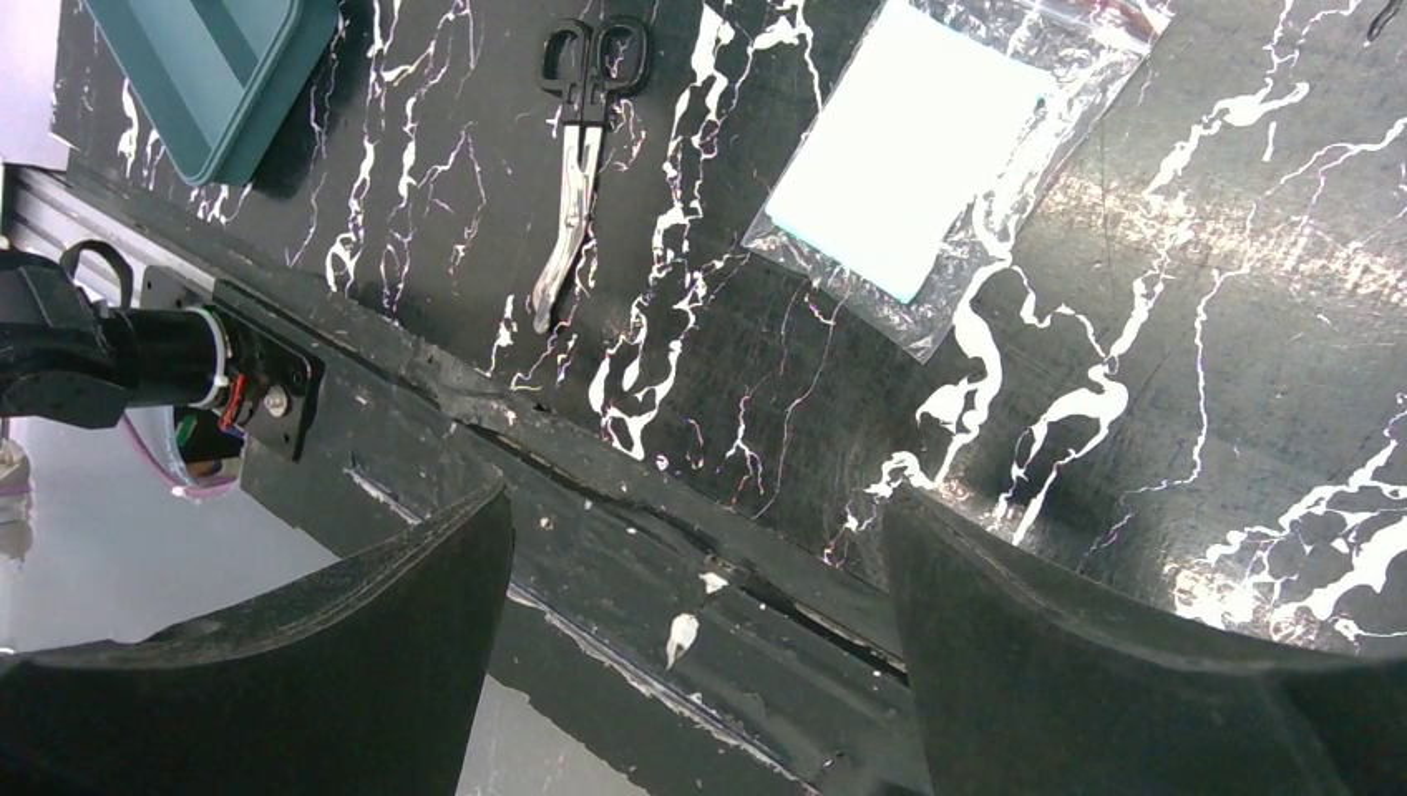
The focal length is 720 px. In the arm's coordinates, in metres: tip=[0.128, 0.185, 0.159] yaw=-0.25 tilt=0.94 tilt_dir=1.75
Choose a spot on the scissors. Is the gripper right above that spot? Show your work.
Scissors: pixel (588, 83)
Spot straight below the gripper: (884, 436)
Gap right in the image ≈ -0.133 m
Gap up in the image ≈ 0.158 m
Image right, in the arm's axes = (cos(yaw), sin(yaw)) = (cos(-0.25), sin(-0.25)) = (0.969, -0.247)
Image up, in the arm's axes = (-sin(yaw), cos(yaw)) = (0.247, 0.969)
Move = gap right × image right + gap up × image up = -0.133 × (0.969, -0.247) + 0.158 × (0.247, 0.969) = (-0.090, 0.186) m
New position = tip + move = (0.128, 0.185) + (-0.090, 0.186) = (0.038, 0.371) m
Length of the move = √((-0.090)² + 0.186²) = 0.207 m
Lined up (within 0.02 m)? 0.207 ≥ 0.02, so no
